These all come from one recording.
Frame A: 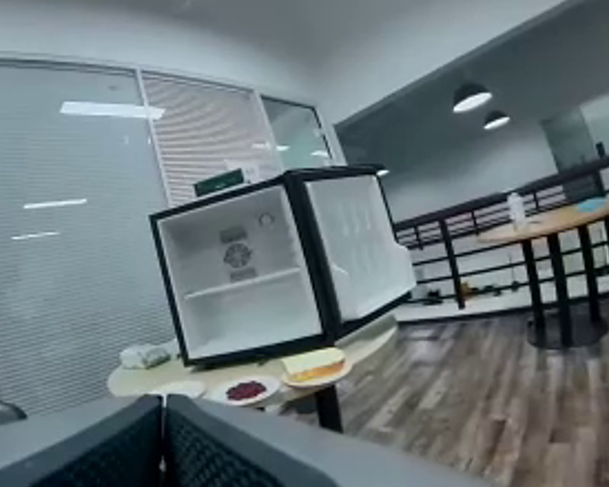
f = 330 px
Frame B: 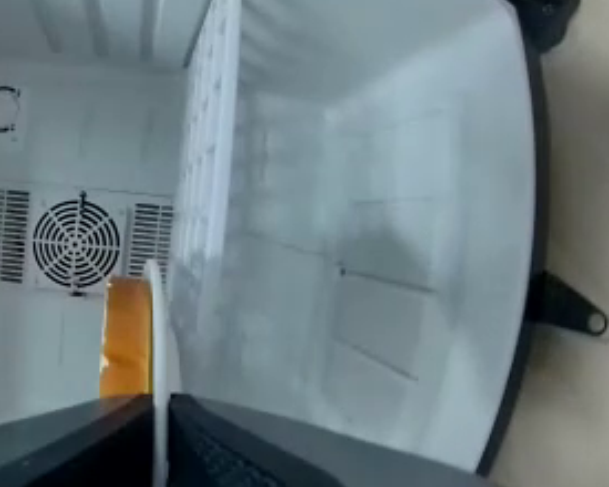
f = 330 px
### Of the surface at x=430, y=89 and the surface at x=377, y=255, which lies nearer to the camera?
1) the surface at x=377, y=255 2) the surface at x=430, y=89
2)

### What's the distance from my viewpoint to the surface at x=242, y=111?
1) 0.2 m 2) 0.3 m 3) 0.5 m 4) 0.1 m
2)

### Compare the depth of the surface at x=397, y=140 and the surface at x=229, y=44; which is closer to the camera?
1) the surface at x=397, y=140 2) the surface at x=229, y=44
2)

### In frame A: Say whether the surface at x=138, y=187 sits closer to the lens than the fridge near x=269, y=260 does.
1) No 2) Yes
1)

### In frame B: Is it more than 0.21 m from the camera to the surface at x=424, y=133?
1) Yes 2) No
1)

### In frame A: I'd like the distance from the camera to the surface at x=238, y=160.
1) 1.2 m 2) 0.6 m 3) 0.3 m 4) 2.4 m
4)

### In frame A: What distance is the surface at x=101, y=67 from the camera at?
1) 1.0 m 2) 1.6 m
2)

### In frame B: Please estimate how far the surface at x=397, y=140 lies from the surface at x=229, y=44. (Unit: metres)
0.2 m

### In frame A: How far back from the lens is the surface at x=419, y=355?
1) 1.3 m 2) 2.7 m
2)

